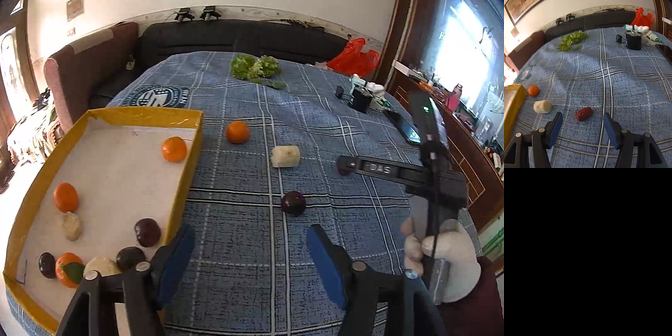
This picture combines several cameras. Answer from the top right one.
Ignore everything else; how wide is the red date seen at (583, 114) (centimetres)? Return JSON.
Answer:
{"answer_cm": 2.0}
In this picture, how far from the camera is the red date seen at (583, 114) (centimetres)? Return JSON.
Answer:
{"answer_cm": 13.4}
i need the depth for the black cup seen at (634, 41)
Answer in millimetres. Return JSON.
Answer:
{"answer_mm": 190}
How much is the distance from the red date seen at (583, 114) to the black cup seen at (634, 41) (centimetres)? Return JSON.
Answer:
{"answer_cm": 25.6}
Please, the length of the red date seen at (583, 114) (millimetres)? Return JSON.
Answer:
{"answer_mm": 31}
